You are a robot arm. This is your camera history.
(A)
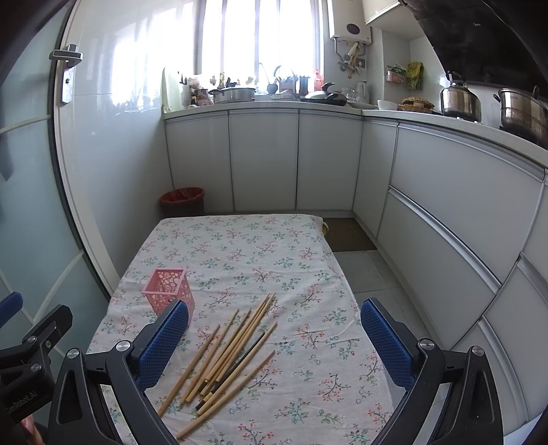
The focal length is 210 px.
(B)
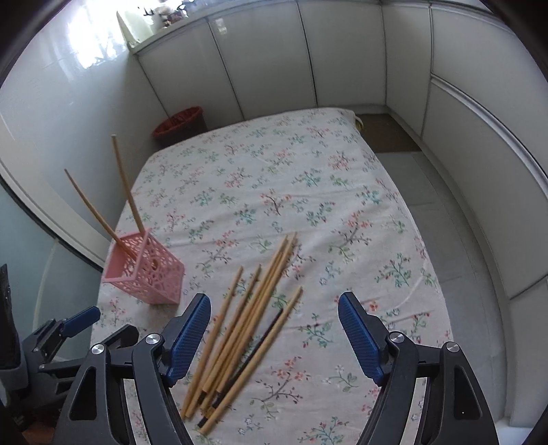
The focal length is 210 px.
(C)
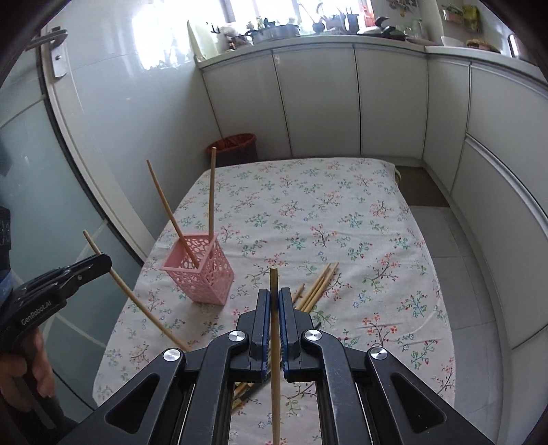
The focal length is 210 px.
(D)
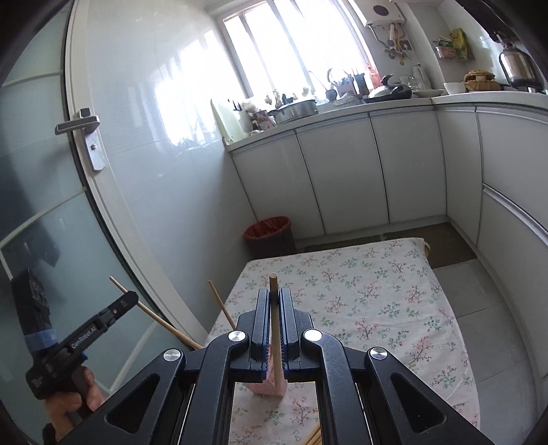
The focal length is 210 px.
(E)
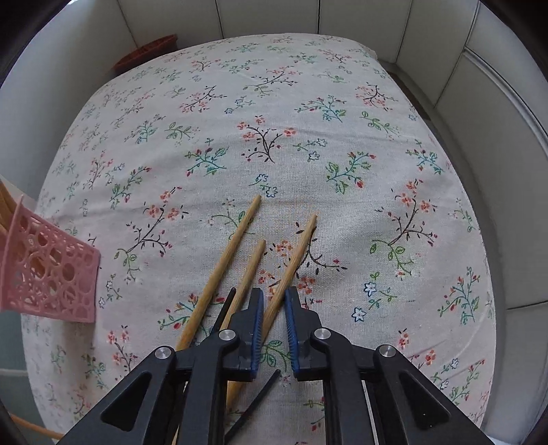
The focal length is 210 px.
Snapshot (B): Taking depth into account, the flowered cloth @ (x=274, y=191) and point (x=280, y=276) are 155 mm apart.
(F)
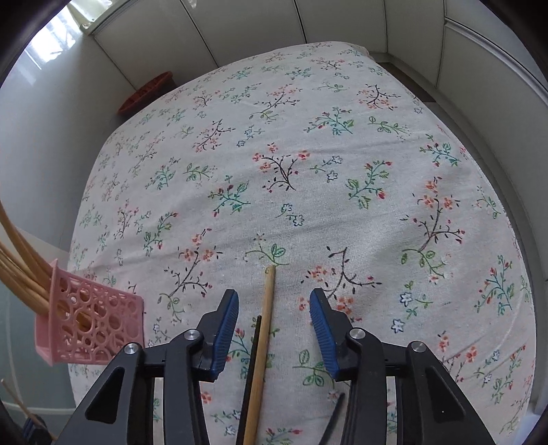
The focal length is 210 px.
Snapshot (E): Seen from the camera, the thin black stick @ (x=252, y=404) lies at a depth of 102 mm.
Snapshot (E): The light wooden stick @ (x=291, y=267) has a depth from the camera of 129 mm.
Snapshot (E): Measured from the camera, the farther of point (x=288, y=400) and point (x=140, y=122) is point (x=140, y=122).
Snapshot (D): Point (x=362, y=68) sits 1089 mm from the camera.
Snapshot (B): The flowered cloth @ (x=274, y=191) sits 354 mm from the camera.
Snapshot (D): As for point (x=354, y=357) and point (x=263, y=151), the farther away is point (x=263, y=151).
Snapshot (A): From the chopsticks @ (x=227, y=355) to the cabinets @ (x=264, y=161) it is 1086 mm.
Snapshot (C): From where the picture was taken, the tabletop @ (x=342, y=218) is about 418 mm away.
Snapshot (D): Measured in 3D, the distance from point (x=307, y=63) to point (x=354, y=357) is 1857 mm.
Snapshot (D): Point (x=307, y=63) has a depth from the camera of 1215 mm.
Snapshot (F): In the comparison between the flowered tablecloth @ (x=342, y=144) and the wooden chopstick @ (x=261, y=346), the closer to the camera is the wooden chopstick.
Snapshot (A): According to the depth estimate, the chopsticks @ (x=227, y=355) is 326 mm from the camera.
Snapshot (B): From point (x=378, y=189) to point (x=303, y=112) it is 322 mm.
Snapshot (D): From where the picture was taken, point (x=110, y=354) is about 300 mm away.
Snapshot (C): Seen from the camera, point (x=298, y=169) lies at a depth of 575 mm.
